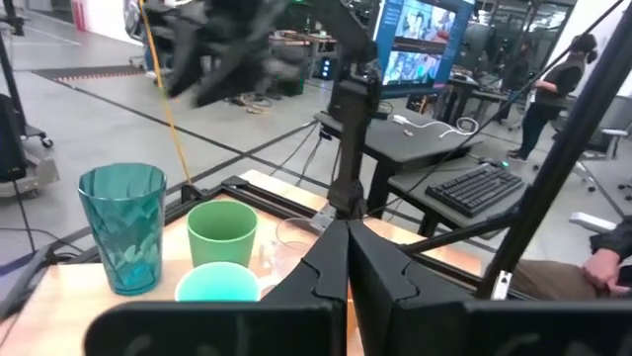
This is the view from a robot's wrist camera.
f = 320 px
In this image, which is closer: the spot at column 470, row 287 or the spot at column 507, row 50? spot at column 470, row 287
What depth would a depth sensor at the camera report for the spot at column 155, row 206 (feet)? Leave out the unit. 1.2
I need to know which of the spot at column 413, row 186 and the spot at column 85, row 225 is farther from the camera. spot at column 85, row 225
